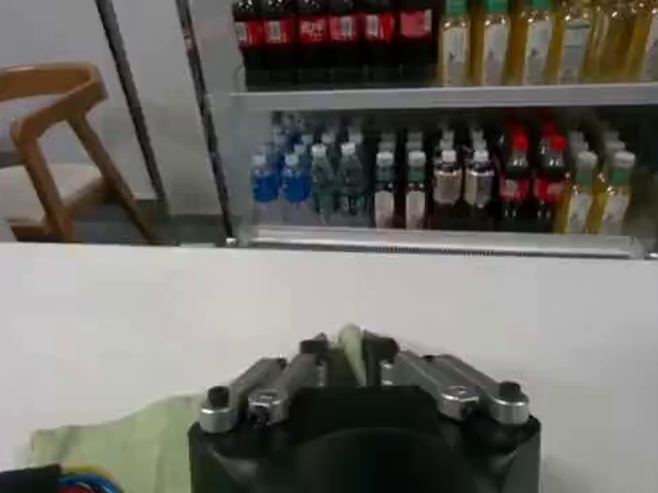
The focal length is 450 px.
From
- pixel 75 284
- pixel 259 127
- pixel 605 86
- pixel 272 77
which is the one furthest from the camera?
pixel 259 127

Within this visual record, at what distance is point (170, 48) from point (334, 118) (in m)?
0.769

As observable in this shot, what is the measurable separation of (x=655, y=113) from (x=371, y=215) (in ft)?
2.081

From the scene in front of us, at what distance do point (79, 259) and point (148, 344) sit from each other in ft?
0.397

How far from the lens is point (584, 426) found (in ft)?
0.561

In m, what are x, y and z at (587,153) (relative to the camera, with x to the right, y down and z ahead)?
(0.546, -0.196, 0.922)

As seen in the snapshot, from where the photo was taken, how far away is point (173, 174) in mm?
1845

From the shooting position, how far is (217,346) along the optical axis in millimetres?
228

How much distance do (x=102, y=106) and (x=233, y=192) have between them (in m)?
1.015

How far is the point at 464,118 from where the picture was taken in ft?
3.727

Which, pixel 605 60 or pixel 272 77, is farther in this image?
pixel 272 77

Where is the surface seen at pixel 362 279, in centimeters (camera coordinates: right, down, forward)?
(2.0, 2.0, 26.5)

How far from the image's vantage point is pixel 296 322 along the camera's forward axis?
238 mm

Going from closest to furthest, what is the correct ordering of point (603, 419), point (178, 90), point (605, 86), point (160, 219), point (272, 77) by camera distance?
point (603, 419) < point (605, 86) < point (272, 77) < point (178, 90) < point (160, 219)

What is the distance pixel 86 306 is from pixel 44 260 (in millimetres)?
78

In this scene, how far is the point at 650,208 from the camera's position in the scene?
0.916 metres

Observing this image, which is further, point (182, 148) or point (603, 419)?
point (182, 148)

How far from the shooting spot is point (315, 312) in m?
0.244

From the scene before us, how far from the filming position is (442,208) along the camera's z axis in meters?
1.037

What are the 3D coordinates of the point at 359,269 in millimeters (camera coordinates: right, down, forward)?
(19, 15, 274)

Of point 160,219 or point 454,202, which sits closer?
point 454,202

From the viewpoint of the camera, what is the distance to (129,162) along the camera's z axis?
5.991ft

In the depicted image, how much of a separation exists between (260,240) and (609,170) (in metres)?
0.803
